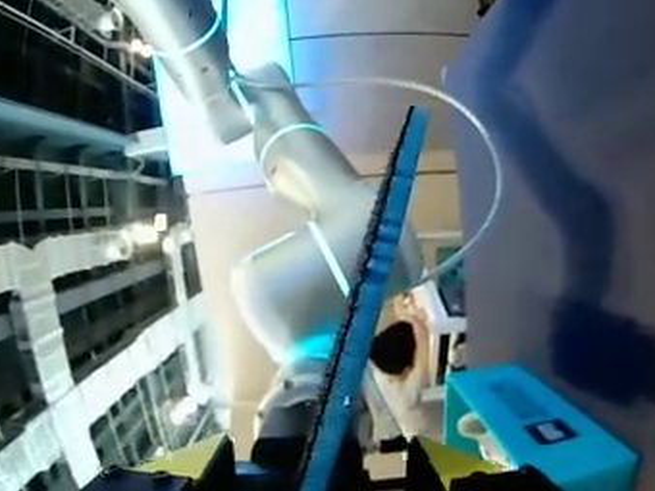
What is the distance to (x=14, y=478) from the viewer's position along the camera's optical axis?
10.151ft

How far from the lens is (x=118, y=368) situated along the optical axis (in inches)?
206.26

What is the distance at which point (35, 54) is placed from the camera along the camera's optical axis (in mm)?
4445

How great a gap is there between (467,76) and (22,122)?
224.67 inches

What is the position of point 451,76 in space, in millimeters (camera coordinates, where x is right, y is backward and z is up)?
(297, -891, 413)

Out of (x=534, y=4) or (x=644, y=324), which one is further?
(x=534, y=4)

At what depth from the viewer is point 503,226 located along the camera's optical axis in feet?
2.327

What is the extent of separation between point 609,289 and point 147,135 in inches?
282.28

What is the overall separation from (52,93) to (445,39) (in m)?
5.746

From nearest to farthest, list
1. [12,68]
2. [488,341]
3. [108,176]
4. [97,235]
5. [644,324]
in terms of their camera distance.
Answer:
[644,324]
[488,341]
[12,68]
[97,235]
[108,176]

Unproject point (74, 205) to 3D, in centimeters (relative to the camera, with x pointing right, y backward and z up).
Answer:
(-404.3, -562.2, 73.9)

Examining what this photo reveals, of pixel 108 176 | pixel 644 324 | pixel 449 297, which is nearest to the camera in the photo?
pixel 644 324

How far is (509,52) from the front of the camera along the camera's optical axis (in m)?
0.581

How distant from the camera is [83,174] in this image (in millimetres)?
5812

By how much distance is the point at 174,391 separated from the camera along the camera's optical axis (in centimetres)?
693.5

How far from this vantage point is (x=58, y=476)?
4.137 metres

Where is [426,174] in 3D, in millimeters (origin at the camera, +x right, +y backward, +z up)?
(554, -2222, 405)

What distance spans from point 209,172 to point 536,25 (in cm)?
203.3

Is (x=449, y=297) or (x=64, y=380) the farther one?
(x=64, y=380)

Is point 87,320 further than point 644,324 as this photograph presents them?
Yes

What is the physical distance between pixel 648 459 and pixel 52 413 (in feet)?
18.328

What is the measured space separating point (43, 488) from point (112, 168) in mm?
5368

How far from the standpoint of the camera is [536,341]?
58.6 centimetres
